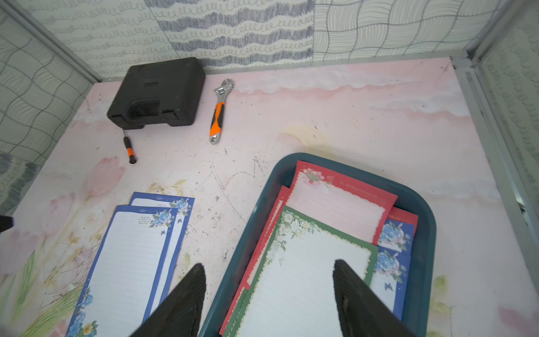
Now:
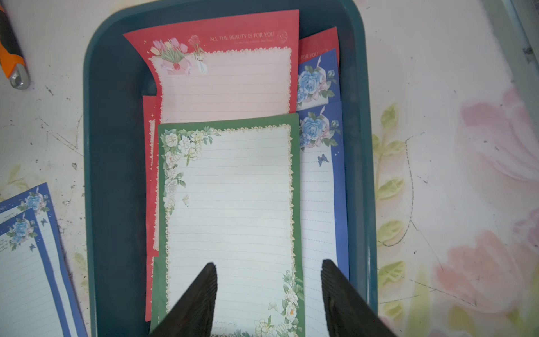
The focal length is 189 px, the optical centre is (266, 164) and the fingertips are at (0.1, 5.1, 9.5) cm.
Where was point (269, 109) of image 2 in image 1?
[358, 234]
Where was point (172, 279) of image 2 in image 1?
[249, 312]
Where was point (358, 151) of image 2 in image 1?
[417, 297]
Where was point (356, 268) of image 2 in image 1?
out of view
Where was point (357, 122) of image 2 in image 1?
[421, 276]
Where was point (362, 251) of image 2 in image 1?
out of view
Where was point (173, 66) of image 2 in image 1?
[309, 180]
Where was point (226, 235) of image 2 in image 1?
[299, 301]
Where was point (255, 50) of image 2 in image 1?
[363, 198]
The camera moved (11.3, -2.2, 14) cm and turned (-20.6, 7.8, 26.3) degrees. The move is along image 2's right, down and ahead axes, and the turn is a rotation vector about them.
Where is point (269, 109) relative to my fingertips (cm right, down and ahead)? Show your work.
Match in image 1: (358, 234)
Lens distortion: small
Without the rotation = (358, 234) rotated by (20.6, -7.8, -26.3) degrees = (331, 126)
Shift in x = 331 - 269 = 62 px
Pixels from centre = 331 - 266 = 65 px
Depth = (focal length * move right - pixels from centre * move ahead) / shift = (189 * 11.3 - 65 * 14) / 62 = (2135.7 - 910) / 62 = 1225.7 / 62 = 19.8 cm
Right of the camera ≈ 0.2 cm
Down from the camera ≈ -5.4 cm
Offset = (right, down, depth) - fingertips = (0.2, -5.4, 19.8) - (0.1, 5.1, 9.5) = (0.1, -10.5, 10.3) cm
Is that point where the fingertips would close? no
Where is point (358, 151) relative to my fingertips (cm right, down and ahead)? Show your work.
Match in image 1: (417, 297)
Lens distortion: small
Without the rotation = (417, 297) rotated by (20.6, -7.8, -26.3) degrees = (388, 151)
Shift in x = 388 - 358 = 30 px
Pixels from centre = 388 - 266 = 122 px
Depth = (focal length * move right - pixels from centre * move ahead) / shift = (189 * 11.3 - 122 * 14) / 30 = (2135.7 - 1708) / 30 = 427.7 / 30 = 14.3 cm
Right of the camera = (x - centre x) * depth / focal length = (358 - 266) * 14.3 / 189 = 7.0 cm
Down from the camera = (y - centre y) * depth / focal length = (151 - 164) * 14.3 / 189 = -1.0 cm
Offset = (right, down, depth) - fingertips = (7.0, -1.0, 14.3) - (0.1, 5.1, 9.5) = (6.9, -6.1, 4.8) cm
Is that point where the fingertips would close? no
